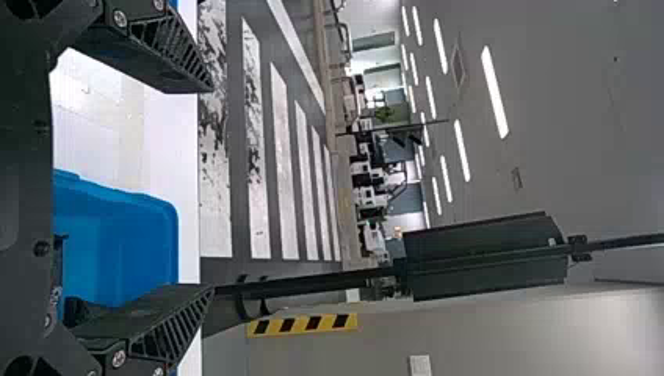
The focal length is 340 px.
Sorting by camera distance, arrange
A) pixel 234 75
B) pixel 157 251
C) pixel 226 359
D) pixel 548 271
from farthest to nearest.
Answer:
pixel 234 75, pixel 226 359, pixel 548 271, pixel 157 251

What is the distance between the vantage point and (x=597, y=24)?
232.2 centimetres

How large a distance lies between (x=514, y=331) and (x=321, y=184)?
4.037m

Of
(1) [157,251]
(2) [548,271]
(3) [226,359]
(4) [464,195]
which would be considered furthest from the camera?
(4) [464,195]

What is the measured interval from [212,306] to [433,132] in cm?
661.1

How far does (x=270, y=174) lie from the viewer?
3328mm

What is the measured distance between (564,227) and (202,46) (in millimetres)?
3471

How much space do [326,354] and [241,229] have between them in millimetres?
1073

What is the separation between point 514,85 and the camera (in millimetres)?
3873

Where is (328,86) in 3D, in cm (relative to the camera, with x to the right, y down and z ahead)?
(-19.7, -211.9, 723.9)

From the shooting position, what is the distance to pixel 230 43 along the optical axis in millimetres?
2841

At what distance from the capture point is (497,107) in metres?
4.421

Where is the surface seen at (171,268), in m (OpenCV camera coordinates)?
(-0.231, 0.115, 0.472)

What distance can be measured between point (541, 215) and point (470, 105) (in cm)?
464.3

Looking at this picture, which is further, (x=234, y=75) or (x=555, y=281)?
(x=234, y=75)

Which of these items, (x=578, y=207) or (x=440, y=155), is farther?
(x=440, y=155)

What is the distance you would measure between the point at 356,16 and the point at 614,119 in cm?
669.8

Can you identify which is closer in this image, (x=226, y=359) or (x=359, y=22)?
(x=226, y=359)

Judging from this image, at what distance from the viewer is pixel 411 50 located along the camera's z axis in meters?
7.724

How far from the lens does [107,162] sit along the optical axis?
0.479 meters

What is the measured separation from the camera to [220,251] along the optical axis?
2.198 meters

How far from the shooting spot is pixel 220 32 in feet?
8.734

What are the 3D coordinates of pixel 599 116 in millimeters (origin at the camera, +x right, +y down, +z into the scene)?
(1899, -507, 2448)
